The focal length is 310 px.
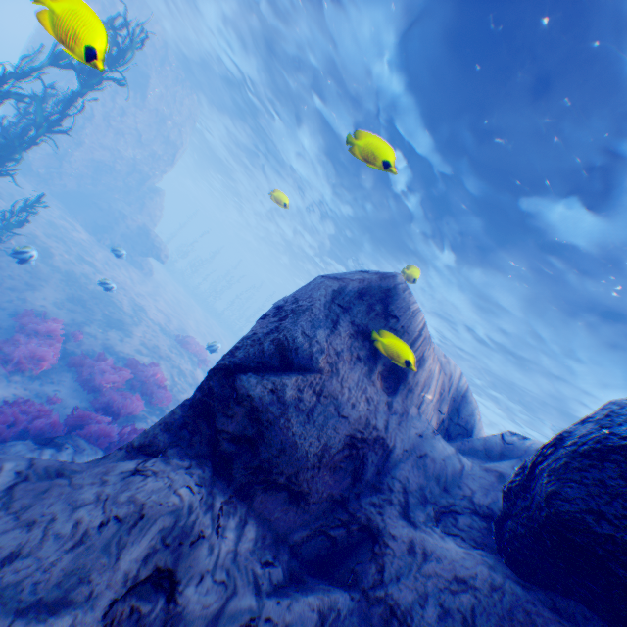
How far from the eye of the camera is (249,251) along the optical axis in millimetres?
70250

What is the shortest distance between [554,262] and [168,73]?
26946 millimetres

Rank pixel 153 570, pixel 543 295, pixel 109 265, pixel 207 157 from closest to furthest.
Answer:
pixel 153 570
pixel 543 295
pixel 109 265
pixel 207 157

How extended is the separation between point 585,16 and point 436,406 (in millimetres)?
7824

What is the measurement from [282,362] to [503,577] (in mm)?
3213

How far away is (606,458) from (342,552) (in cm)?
301

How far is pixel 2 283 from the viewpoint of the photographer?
10.3 m

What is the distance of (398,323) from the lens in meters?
4.83

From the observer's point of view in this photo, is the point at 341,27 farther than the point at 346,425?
Yes

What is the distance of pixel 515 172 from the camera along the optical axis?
920 cm

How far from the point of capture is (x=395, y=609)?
3148 mm

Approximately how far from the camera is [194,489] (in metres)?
3.28

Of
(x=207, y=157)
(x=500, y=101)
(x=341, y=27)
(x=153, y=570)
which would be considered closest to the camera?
(x=153, y=570)

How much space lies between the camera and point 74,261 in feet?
49.2

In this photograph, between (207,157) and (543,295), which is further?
(207,157)

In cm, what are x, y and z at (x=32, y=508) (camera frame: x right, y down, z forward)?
(-261, 182, 291)

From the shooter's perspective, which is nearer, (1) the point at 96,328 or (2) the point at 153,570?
(2) the point at 153,570

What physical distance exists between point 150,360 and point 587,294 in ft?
51.4

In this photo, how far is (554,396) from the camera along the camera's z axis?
1666 cm

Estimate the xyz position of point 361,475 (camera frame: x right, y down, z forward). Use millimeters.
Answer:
(626, 2137, 4133)

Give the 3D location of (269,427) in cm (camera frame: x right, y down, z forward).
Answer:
(-51, 134, 367)

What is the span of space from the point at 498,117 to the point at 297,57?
8.68 meters

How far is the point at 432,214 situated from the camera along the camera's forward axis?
13.4 metres
